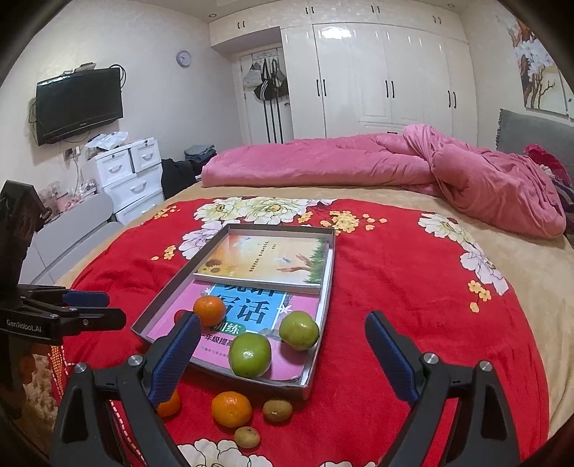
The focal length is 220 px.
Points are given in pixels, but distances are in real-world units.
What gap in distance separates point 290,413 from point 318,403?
2.9 cm

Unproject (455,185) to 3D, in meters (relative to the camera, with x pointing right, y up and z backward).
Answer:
(0.474, 0.184, -0.458)

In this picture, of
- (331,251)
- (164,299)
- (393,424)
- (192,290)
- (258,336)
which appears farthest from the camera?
(331,251)

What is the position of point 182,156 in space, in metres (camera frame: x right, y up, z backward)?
(-1.129, 1.041, -2.084)

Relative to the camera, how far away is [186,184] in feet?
5.274

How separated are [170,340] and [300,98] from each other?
9.172 feet

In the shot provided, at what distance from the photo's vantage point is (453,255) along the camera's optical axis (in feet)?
0.999

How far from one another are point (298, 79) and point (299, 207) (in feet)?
7.950

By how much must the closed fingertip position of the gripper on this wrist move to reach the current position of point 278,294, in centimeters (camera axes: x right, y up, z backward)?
(-1.0, -2.4, -17.4)

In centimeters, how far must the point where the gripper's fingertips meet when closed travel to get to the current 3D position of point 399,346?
7.0

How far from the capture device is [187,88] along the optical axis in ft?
6.050

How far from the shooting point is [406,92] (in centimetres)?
172.7

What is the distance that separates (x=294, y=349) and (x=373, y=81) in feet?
9.007

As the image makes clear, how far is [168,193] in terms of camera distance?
4.937 feet

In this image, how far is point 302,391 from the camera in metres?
0.162

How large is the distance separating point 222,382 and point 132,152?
159.4 centimetres

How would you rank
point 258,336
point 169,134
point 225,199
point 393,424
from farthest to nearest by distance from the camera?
point 169,134, point 225,199, point 258,336, point 393,424

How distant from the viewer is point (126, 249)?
43.9cm

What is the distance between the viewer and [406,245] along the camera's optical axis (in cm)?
35.2

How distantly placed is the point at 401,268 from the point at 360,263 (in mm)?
69

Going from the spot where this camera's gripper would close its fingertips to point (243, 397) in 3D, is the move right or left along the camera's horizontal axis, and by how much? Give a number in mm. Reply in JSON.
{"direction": "left", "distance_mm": 39}

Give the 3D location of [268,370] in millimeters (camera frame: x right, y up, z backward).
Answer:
(-17, -123, -205)

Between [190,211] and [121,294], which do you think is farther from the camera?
[190,211]

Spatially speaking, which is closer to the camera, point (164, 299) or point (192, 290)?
point (164, 299)

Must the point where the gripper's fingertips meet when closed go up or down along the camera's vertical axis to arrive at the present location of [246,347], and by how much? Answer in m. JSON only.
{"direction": "down", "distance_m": 0.054}

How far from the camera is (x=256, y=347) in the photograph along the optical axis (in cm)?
19.1

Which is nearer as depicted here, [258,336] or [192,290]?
[258,336]
